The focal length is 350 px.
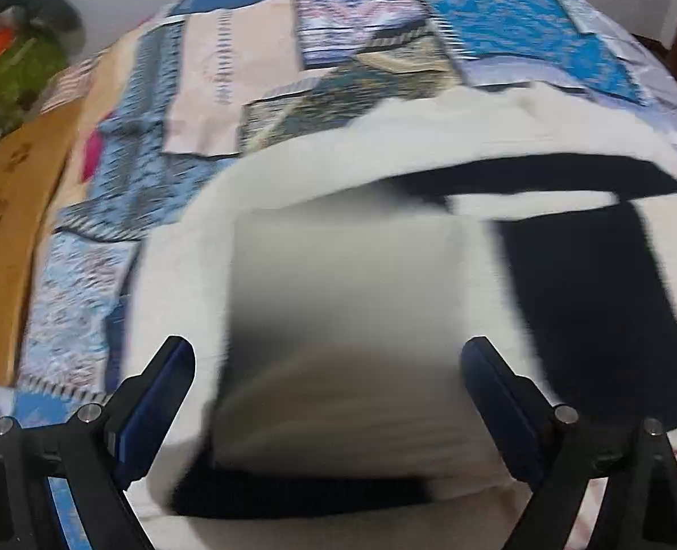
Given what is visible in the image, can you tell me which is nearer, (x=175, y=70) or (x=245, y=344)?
(x=245, y=344)

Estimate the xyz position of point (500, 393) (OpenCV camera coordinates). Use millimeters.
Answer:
(44, 33, 85)

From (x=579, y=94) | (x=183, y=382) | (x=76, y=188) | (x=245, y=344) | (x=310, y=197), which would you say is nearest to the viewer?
(x=183, y=382)

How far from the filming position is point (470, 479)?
10.7 cm

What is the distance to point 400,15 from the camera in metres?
0.330

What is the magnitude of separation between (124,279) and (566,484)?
0.936 feet

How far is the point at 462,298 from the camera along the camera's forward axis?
0.134 metres

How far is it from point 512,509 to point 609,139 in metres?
0.218

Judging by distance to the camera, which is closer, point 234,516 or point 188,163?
point 234,516

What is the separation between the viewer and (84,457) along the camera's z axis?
5.3 centimetres

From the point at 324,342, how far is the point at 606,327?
12.1cm

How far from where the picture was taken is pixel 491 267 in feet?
0.449

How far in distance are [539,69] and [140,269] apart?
1.141ft

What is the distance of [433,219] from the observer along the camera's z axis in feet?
0.506

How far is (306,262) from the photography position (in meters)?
0.159

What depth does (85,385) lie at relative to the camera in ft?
0.667

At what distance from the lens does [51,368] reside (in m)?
0.200

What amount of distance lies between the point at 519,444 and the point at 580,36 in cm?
50.3

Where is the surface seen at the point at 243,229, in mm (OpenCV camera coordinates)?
(-49, -23, 174)

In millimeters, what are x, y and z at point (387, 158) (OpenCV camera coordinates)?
(27, -63, 182)

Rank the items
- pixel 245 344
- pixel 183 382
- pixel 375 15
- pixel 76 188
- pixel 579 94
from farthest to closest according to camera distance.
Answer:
pixel 375 15 > pixel 76 188 > pixel 579 94 > pixel 245 344 > pixel 183 382

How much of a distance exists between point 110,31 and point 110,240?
4.577 feet

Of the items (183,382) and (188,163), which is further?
(188,163)
